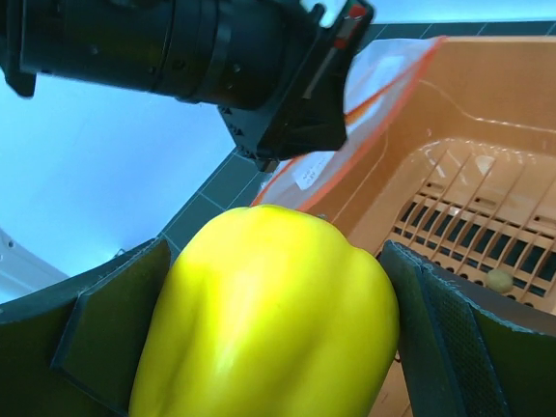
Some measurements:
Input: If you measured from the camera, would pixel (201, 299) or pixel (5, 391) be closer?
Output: Pixel (5, 391).
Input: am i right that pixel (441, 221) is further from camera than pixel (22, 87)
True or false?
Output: True.
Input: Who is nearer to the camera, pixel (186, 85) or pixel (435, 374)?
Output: Pixel (435, 374).
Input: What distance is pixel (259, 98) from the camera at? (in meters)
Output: 0.186m.
